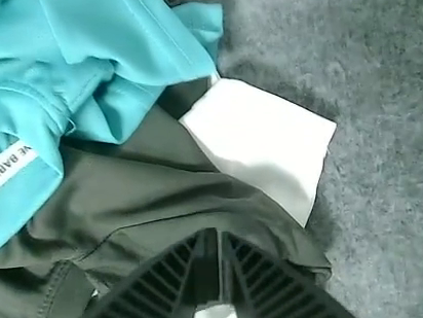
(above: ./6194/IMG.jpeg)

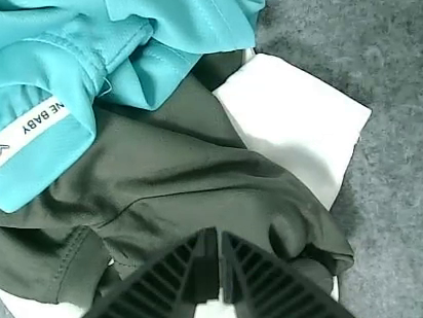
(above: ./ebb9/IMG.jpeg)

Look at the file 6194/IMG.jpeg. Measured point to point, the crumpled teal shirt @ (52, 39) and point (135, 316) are 12.6 centimetres apart.
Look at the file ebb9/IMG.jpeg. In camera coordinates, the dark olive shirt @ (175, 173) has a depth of 22.2 centimetres.
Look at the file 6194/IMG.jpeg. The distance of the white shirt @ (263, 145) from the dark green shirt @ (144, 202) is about 6.7 centimetres.
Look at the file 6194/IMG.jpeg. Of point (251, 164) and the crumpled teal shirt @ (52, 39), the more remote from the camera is point (251, 164).
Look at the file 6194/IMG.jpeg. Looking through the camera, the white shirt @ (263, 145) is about 24.1 centimetres away.
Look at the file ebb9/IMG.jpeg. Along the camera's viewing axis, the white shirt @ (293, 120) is 23.4 centimetres out.
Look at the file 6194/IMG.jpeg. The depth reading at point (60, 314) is 23.6 centimetres.
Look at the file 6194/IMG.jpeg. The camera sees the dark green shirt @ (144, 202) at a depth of 22.8 centimetres.
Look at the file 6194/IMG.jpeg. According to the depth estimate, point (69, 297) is 23.8 centimetres from the camera.
